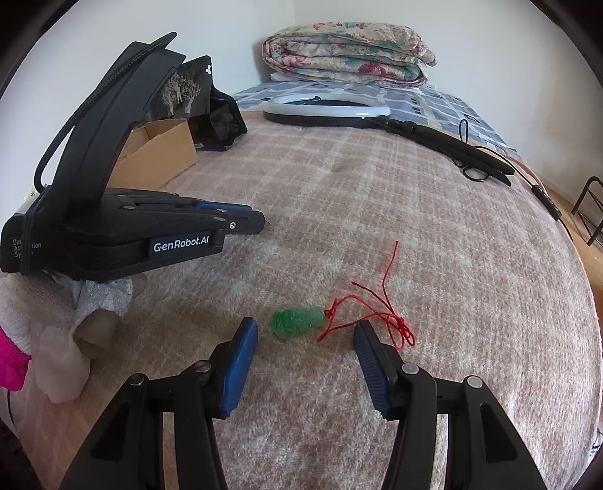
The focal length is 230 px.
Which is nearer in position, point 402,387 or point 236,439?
point 402,387

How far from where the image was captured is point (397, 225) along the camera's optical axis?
17.5 centimetres

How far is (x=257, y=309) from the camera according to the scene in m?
0.137

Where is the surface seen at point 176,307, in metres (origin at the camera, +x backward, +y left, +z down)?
(-0.139, 0.086, 0.031)

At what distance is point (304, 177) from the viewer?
0.225 m

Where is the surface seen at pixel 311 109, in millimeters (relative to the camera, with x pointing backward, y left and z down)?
(-311, -13, -243)

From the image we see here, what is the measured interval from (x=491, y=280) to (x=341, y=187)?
158mm

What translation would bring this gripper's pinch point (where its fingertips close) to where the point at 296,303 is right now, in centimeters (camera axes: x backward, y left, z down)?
(-0.9, 0.5, -1.1)

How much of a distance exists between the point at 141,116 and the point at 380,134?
0.332m

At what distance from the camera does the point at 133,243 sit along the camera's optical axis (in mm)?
72

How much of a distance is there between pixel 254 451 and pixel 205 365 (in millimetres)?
59

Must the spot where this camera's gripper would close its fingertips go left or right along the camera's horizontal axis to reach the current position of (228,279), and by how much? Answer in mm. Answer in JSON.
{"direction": "left", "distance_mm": 52}

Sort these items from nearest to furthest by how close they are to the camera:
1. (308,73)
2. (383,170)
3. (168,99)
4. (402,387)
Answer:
(402,387) < (383,170) < (168,99) < (308,73)

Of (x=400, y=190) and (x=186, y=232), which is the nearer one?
(x=186, y=232)

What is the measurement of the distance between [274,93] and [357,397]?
83.8cm

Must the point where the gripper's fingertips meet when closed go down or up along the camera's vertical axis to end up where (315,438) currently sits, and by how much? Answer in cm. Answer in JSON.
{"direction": "down", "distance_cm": 5.0}

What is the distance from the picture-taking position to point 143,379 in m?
0.061

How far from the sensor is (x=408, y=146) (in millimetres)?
277

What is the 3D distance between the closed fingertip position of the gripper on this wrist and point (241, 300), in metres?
0.044

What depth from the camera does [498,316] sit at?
11.7cm

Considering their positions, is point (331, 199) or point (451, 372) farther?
point (331, 199)

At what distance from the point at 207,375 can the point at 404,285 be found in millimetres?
126

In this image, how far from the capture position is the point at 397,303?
0.440 ft

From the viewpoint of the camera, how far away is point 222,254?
0.166 m

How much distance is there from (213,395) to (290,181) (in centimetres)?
20.1

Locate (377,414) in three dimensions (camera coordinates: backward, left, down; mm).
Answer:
(-95, -37, 77)

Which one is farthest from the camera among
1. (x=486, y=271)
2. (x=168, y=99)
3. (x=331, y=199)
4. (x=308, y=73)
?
(x=308, y=73)
